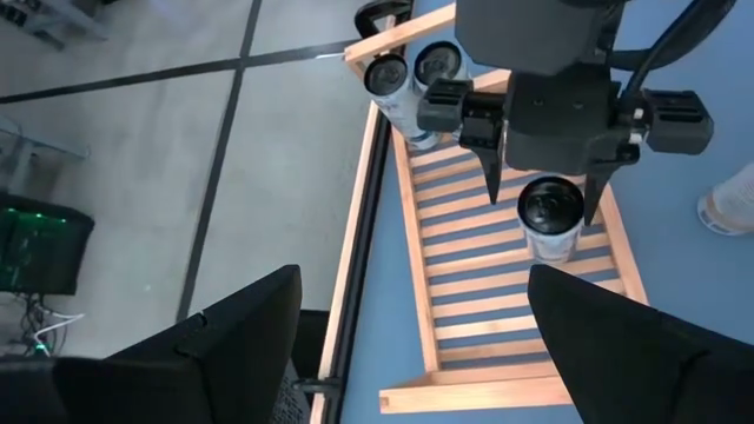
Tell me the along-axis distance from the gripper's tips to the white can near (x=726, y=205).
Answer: 9.5 in from the fingertips.
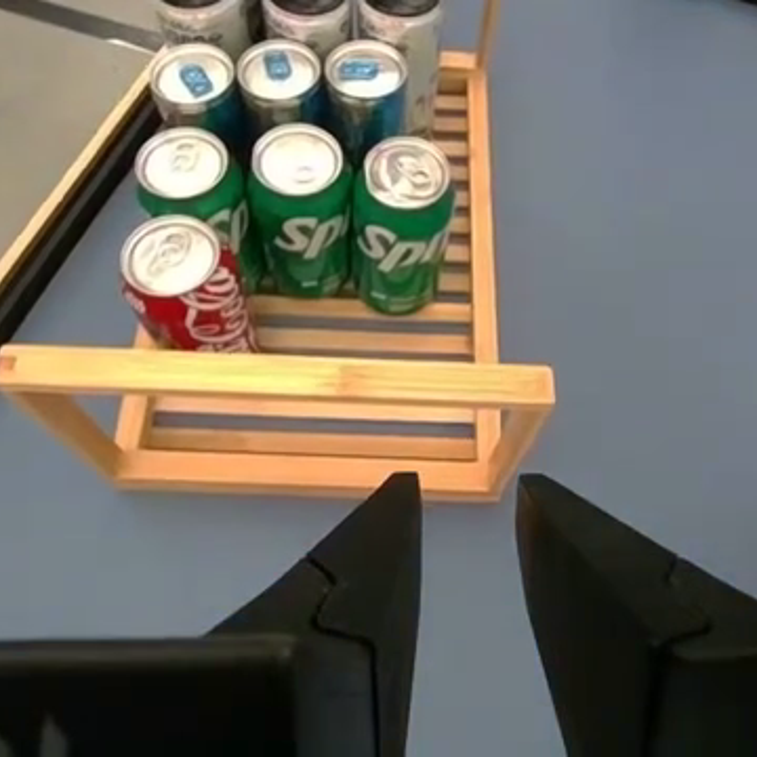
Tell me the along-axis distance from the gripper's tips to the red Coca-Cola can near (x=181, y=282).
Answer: 10.9 in from the fingertips.
